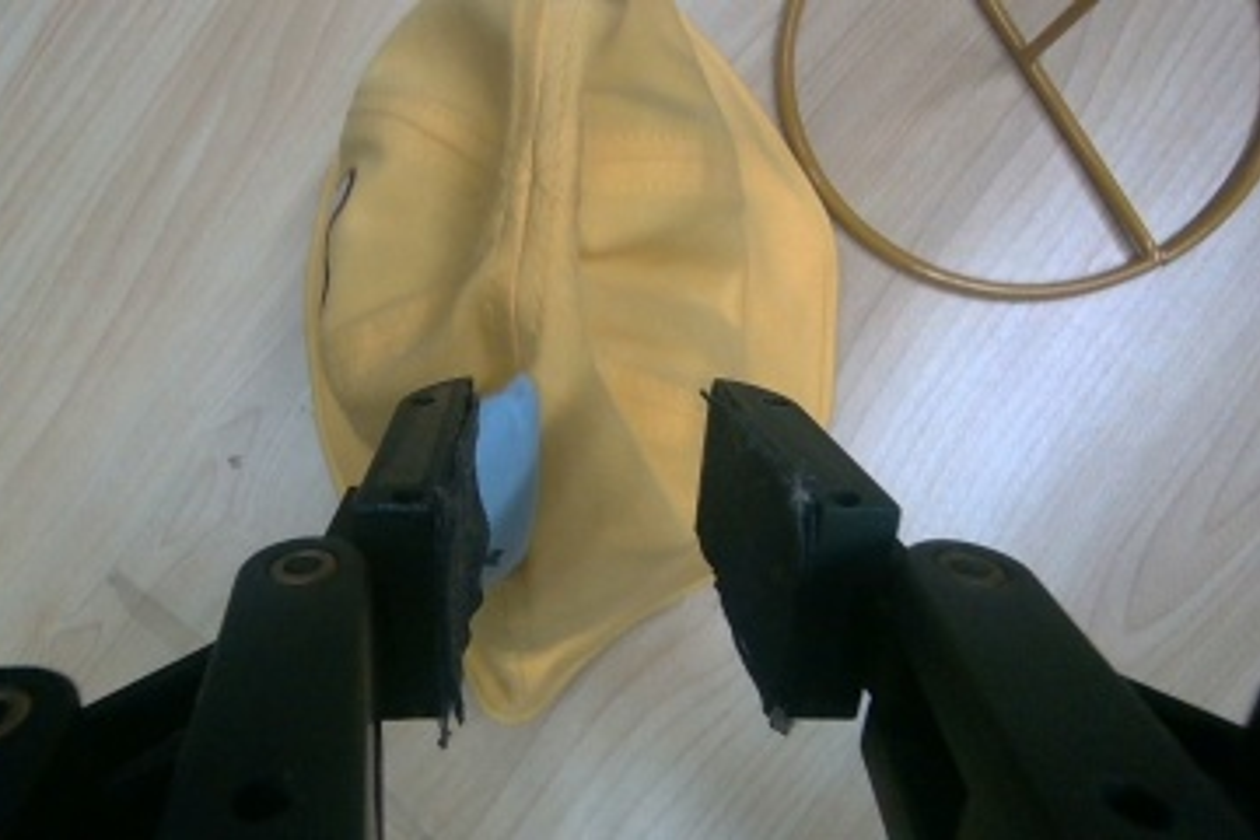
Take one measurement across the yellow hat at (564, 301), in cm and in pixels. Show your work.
Physical size ~ 18.5 cm
Endpoints: (329, 455), (789, 155)
Size in pixels = sqrt((789 - 329)**2 + (455 - 155)**2) = 549 px
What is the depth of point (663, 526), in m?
0.18
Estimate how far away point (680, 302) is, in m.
0.20
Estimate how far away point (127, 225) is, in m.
0.28
